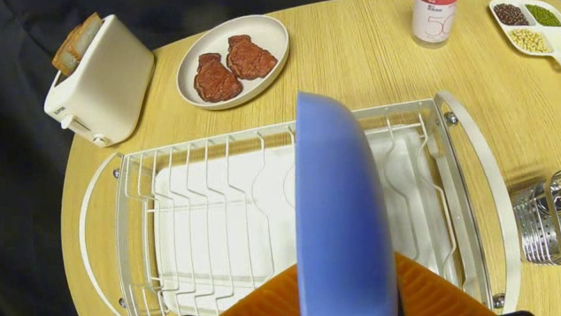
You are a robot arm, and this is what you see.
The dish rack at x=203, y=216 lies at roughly 34.5 cm from the camera.
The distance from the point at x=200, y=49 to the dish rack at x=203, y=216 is 29.9 cm.
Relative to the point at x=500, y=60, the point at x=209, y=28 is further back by 28.3 cm.
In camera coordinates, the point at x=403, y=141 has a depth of 30.2 cm.
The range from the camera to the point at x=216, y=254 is 32.4 cm.
